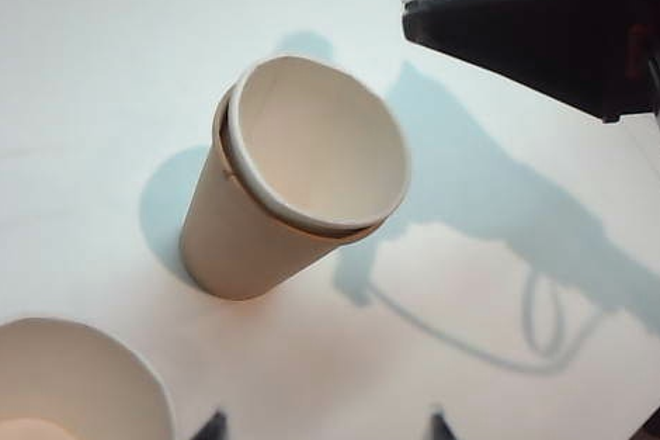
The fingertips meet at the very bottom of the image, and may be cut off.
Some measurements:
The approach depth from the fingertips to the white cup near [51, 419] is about 3.9 in.
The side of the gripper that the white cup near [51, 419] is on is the left.
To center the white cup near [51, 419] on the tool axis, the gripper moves 4.6 in left and 4.4 in down.
